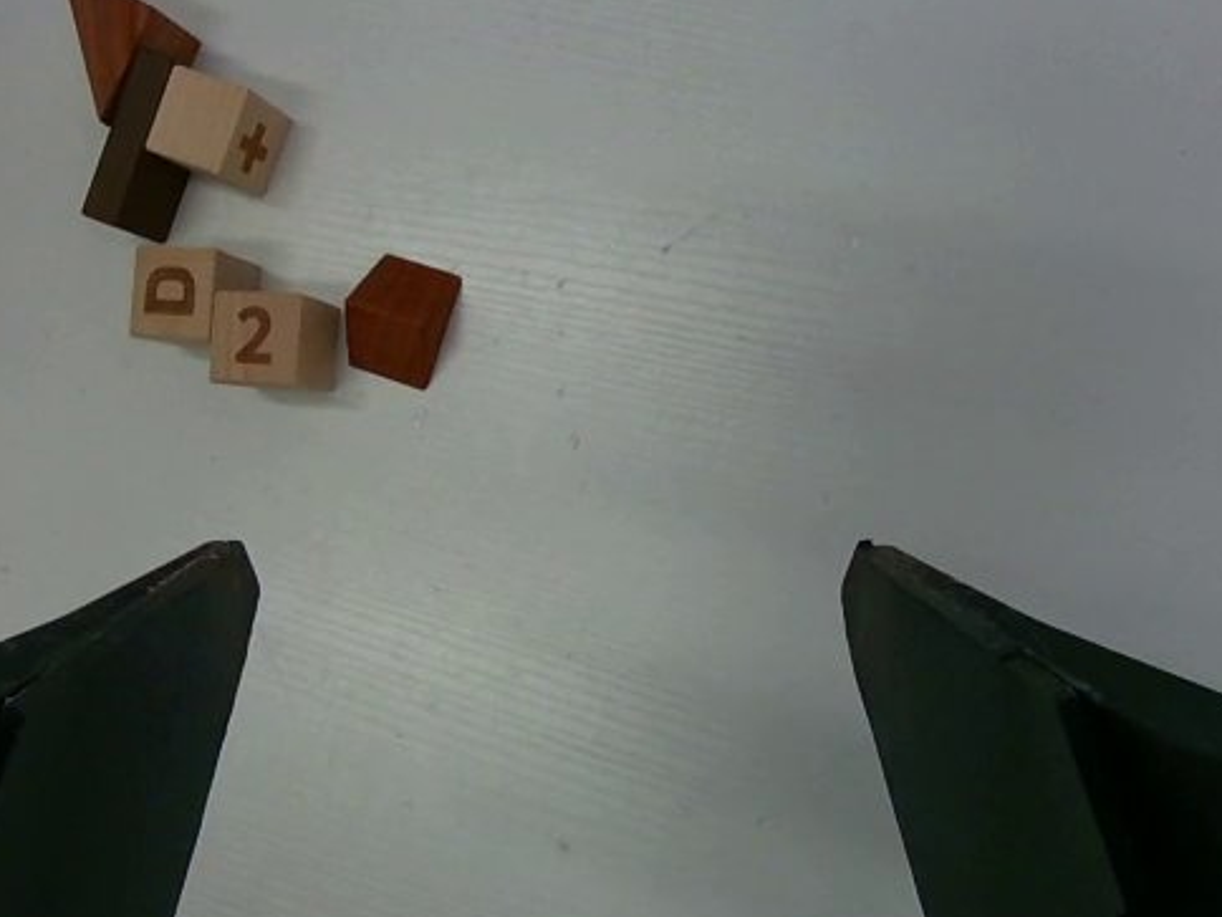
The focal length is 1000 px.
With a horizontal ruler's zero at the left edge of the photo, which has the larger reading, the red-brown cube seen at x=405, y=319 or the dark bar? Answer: The red-brown cube
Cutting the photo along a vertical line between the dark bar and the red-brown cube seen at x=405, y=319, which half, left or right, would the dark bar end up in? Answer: Left
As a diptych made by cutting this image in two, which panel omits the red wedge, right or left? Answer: Right
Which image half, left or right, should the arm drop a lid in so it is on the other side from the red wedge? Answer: Right
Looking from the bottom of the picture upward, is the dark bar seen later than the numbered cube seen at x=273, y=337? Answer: Yes
